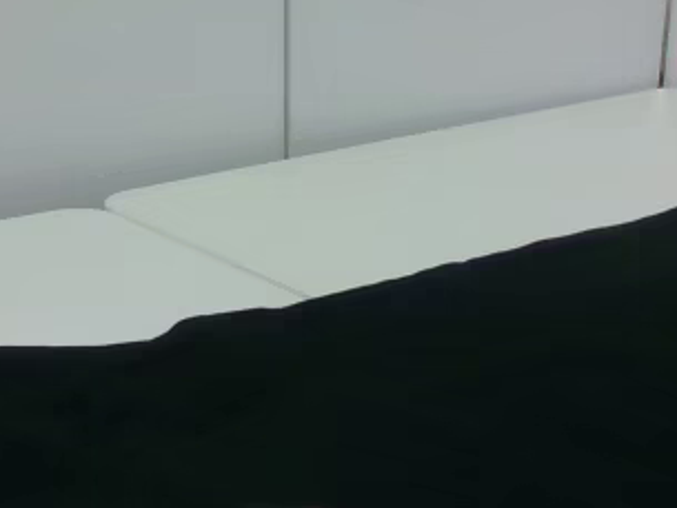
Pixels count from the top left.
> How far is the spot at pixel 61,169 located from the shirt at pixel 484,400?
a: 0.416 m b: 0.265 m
a
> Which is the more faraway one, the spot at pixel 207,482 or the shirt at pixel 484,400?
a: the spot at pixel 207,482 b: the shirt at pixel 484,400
b
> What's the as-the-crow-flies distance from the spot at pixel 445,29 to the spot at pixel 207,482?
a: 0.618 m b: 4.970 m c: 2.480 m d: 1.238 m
a
